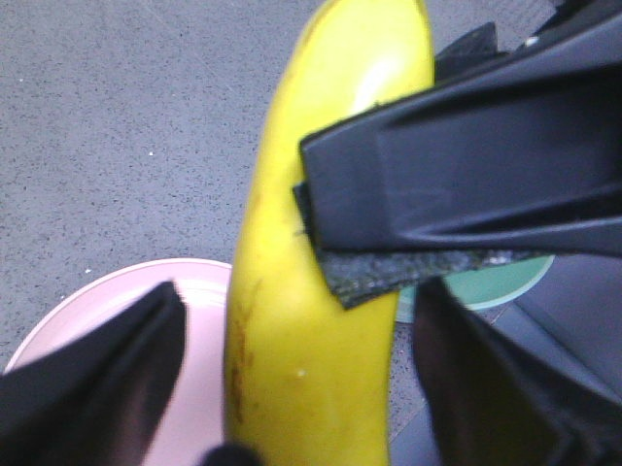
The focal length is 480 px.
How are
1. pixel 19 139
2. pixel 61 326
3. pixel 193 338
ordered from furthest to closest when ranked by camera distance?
pixel 19 139 > pixel 193 338 > pixel 61 326

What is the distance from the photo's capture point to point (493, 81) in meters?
0.09

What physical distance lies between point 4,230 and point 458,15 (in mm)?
572

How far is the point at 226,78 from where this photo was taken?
0.49 metres

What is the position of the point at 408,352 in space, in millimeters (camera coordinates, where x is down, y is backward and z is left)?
(104, -350, -71)

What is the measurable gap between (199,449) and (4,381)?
0.817 feet

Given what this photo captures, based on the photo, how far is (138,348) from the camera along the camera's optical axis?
91 mm

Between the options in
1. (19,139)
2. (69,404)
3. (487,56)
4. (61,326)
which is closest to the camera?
(69,404)

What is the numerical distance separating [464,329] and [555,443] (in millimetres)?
32

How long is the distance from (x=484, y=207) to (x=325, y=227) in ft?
0.10

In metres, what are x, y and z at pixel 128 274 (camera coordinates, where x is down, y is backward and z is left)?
(0.043, -0.324, 0.124)

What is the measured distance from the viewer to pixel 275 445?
10.3 cm

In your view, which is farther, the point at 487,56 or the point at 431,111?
the point at 487,56

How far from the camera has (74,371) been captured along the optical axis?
0.250 ft

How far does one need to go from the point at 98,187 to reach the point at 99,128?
0.07m

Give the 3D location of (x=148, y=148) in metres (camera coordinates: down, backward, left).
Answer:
(-0.056, -0.420, 0.144)

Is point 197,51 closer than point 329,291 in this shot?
No

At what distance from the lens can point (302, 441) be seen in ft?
0.34

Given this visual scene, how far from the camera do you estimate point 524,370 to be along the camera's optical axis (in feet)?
0.26

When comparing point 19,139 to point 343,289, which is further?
point 19,139

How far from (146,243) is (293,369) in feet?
0.96

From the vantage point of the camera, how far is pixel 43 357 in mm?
79

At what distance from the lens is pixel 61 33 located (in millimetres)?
487
